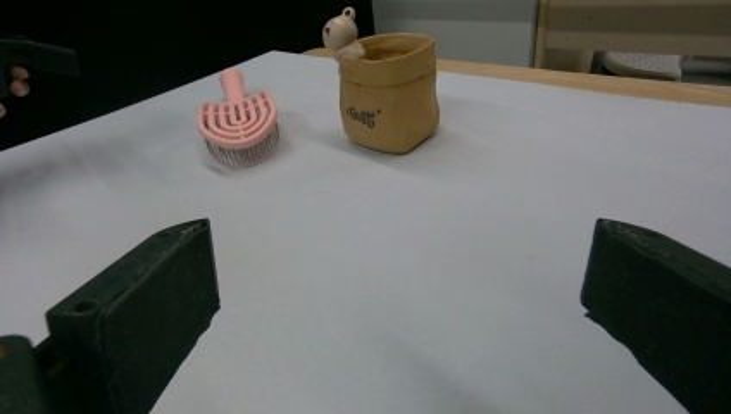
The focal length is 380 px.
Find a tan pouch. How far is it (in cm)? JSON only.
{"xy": [388, 92], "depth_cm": 27.4}
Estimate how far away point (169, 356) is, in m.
0.073
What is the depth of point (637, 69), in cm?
153.3
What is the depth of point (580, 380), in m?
0.144
